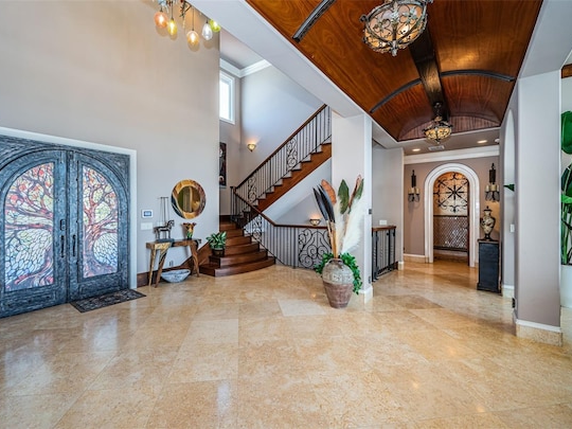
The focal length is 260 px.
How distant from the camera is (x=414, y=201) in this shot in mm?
7536

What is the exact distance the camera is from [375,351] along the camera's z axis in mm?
2614

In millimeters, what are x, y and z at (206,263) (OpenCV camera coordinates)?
(-1820, 1097, 5765)

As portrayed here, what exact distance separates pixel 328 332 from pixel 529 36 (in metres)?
3.55

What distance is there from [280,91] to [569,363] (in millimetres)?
8627

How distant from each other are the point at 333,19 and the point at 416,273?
539 cm

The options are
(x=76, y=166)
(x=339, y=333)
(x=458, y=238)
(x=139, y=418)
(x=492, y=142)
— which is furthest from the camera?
(x=458, y=238)

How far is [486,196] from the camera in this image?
6684 millimetres

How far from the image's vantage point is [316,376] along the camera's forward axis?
7.13 feet

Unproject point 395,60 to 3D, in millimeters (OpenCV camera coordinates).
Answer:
(1305, -1849, 3216)

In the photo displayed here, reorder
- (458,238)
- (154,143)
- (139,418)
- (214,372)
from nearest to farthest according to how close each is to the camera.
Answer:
(139,418) < (214,372) < (154,143) < (458,238)

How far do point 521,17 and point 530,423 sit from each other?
318cm

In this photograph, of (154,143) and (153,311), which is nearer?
(153,311)

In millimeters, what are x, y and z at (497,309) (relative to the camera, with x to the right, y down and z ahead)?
(2953, 1342, 3838)

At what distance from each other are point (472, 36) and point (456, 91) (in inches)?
59.9

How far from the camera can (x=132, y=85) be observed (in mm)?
4470

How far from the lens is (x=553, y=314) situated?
2.88 metres

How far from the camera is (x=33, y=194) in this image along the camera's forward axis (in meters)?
3.37

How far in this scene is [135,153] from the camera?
4506 mm

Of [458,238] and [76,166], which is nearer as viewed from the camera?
[76,166]

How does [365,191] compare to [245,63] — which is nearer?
[365,191]

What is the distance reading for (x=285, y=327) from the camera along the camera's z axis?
3078 millimetres

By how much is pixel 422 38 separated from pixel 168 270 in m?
5.33
